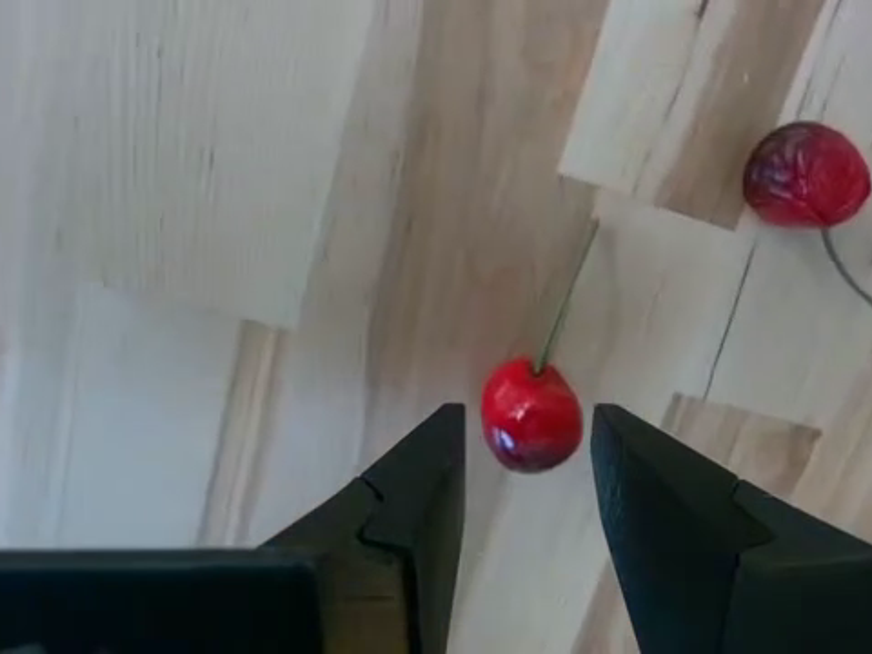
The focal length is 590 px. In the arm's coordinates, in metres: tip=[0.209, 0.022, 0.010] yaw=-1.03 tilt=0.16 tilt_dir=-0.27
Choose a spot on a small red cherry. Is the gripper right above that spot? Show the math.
Small red cherry: pixel (531, 416)
Going straight down, the gripper lands at: (536, 427)
Gap right in the image ≈ -0.001 m
Gap up in the image ≈ 0.002 m
Image right, in the arm's axes = (cos(yaw), sin(yaw)) = (cos(-1.03), sin(-1.03)) = (0.515, -0.857)
Image up, in the arm's axes = (-sin(yaw), cos(yaw)) = (0.857, 0.515)
Move = gap right * image right + gap up * image up = -0.001 * (0.515, -0.857) + 0.002 * (0.857, 0.515) = (0.001, 0.002) m
New position = tip + move = (0.209, 0.022) + (0.001, 0.002) = (0.210, 0.024) m
Length of the move = sqrt(0.001^2 + 0.002^2) = 0.002 m
Lined up (within 0.02 m)? 0.002 < 0.02, so yes
